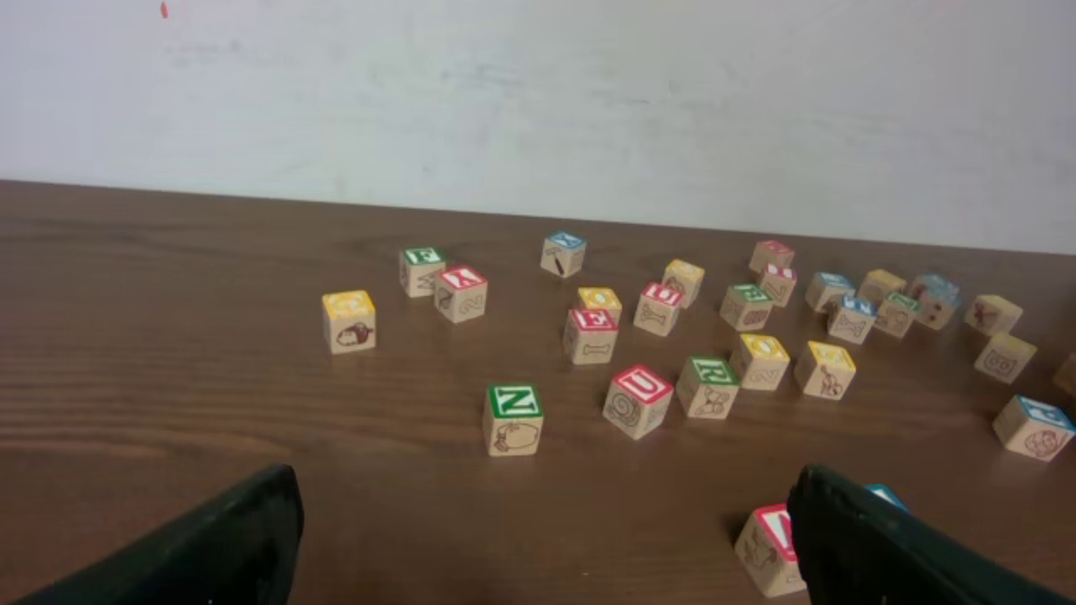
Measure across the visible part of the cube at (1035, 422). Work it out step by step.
Actual size ≈ 3.8 cm
Edge pixels: (1025, 455), (1042, 404)
Apparent size = √((1042 − 1025)² + (455 − 404)²) = 54 px
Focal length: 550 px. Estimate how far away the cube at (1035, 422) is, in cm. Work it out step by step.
Distance from the camera = focal length × actual size / apparent size = 550 × 3.8 / 54 = 38.7 cm
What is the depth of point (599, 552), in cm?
27.4
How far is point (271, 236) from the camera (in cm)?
49.7
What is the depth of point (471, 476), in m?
0.30
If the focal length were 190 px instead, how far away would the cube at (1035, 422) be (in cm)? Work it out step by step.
Distance from the camera = focal length × actual size / apparent size = 190 × 3.8 / 54 = 13.4 cm
